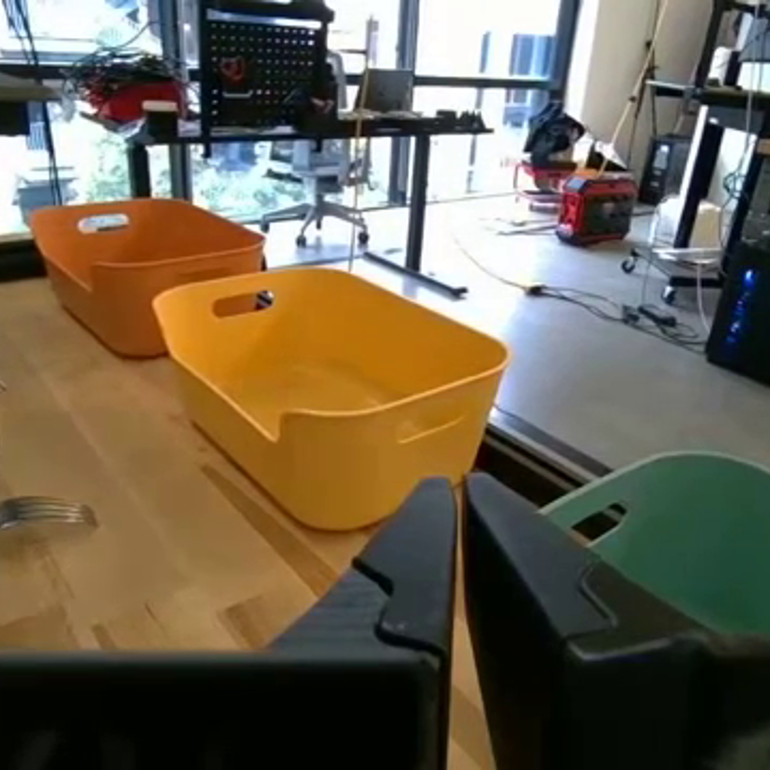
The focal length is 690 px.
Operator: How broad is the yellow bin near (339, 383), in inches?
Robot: 8.2
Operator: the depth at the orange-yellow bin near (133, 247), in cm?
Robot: 67.9
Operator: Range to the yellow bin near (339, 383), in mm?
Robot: 498
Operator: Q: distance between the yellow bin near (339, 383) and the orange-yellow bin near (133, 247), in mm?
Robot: 313
